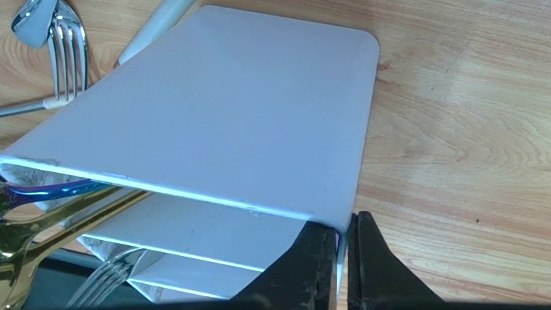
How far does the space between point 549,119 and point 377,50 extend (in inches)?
3.75

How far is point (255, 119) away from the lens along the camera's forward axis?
6.21 inches

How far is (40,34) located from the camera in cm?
27.8

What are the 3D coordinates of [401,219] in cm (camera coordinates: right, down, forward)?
(7.8, 4.0, 29.3)

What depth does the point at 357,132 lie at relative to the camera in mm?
155

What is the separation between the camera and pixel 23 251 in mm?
152

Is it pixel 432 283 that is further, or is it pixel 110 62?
pixel 432 283

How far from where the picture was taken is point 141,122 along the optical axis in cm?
15.5

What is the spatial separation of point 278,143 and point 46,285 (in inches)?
14.24

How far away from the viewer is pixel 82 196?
0.524 ft

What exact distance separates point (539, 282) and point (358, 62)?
0.671 ft

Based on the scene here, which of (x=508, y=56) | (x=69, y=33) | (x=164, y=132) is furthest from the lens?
(x=69, y=33)

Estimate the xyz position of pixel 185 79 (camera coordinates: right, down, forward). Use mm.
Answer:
(-31, -26, 179)

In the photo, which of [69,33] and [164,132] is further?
[69,33]

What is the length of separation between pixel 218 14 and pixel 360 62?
0.247 ft

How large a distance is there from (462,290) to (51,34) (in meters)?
0.29

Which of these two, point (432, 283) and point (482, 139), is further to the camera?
point (432, 283)

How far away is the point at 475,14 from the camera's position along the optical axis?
208mm

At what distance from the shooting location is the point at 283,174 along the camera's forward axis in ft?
0.44

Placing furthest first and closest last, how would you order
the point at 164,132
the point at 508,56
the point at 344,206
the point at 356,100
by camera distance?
1. the point at 508,56
2. the point at 356,100
3. the point at 164,132
4. the point at 344,206

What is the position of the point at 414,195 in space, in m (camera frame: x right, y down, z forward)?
(0.082, 0.024, 0.279)

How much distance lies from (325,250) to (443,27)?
153 mm

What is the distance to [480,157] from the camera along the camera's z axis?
0.25m
